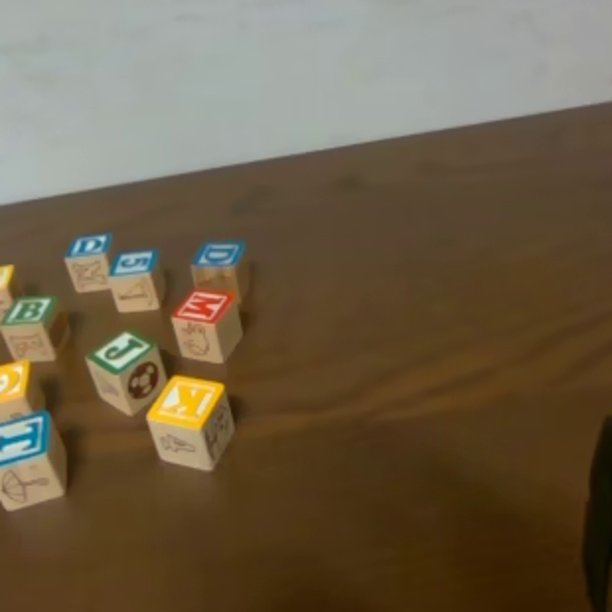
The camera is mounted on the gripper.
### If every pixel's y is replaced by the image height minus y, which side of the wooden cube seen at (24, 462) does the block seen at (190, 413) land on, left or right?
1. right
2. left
1.

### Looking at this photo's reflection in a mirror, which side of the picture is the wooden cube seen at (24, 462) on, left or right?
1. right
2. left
1.

